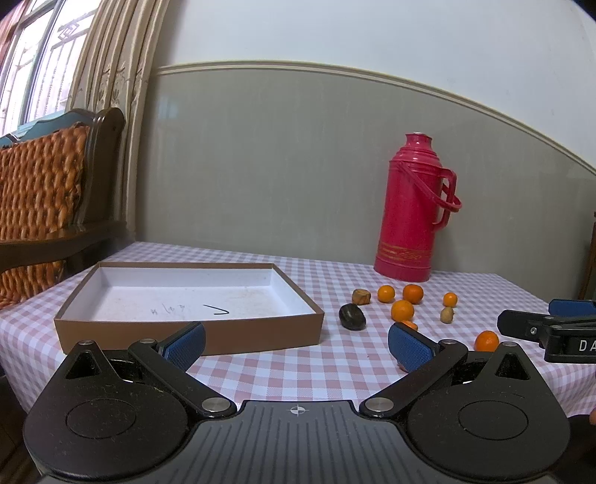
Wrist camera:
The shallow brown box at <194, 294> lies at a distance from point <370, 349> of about 0.288 m.
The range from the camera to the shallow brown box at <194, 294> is 0.435 m.
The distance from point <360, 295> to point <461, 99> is 0.720 m.
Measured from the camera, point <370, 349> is 0.339 m away.
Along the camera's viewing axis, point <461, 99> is 0.660 m out.
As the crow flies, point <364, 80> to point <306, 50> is 0.198 m.
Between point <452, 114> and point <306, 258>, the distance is 0.643 m.
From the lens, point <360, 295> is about 0.477 m away.
